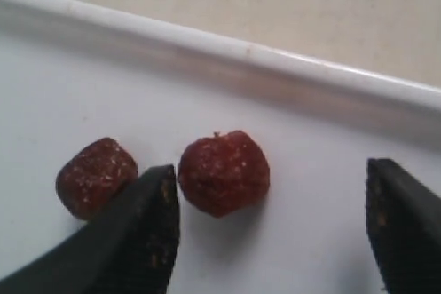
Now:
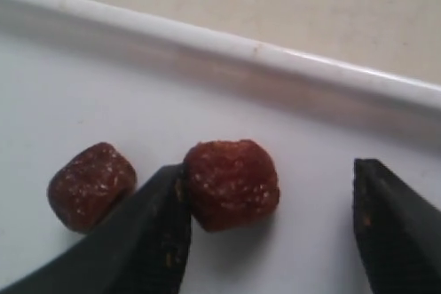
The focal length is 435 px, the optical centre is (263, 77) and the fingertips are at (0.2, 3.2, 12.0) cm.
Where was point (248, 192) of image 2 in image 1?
[242, 181]
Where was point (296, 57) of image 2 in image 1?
[285, 57]
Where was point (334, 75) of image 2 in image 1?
[320, 74]
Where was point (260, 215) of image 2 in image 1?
[253, 202]
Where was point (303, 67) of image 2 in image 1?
[291, 66]
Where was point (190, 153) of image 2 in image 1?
[188, 146]
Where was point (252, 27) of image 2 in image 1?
[245, 29]
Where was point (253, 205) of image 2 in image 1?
[246, 193]
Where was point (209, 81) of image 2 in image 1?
[205, 80]
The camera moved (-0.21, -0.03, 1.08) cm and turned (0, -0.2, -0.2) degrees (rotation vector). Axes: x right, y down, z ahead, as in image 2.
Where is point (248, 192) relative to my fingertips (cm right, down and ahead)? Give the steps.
Match in image 1: (242, 181)
Lens distortion: small
With the camera's turn undone = (242, 181) rotated by (0, 0.2, 0.2) degrees = (243, 181)
Shift in y = 181 - 192 = -11 px
Pixels from centre = 181 - 77 = 104 px
Depth = (focal length · move down - pixels from centre · move ahead) / shift = (435 · (-0.03) - 104 · 1.08) / (-11) = (-13.05 - 112.32) / (-11) = -125.37 / (-11) = 11.4 cm
Right of the camera = (x - centre x) · depth / focal length = (248 - 263) · 11.4 / 435 = -0.4 cm
Down from the camera = (y - centre y) · depth / focal length = (192 - 77) · 11.4 / 435 = 3.0 cm
From the fingertips = (right, down, depth) - fingertips = (-0.4, 3.0, 11.4) - (0.2, 3.2, 12.0) = (-0.6, -0.2, -0.6) cm
Between the fingers? yes
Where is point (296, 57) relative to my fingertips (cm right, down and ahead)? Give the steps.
Match in image 1: (285, 57)
Lens distortion: small
With the camera's turn undone = (285, 57) rotated by (0, 0.2, 0.2) degrees = (287, 57)
Shift in x = 287 - 296 = -9 px, too small to triangulate
Estimated depth ≈ 13.3 cm
Right of the camera = (x - centre x) · depth / focal length = (296 - 263) · 13.3 / 435 = 1.0 cm
Down from the camera = (y - centre y) · depth / focal length = (57 - 77) · 13.3 / 435 = -0.6 cm
From the fingertips = (right, down, depth) - fingertips = (1.0, -0.6, 13.3) - (0.2, 3.2, 12.0) = (0.8, -3.8, 1.3) cm
Between the fingers? no
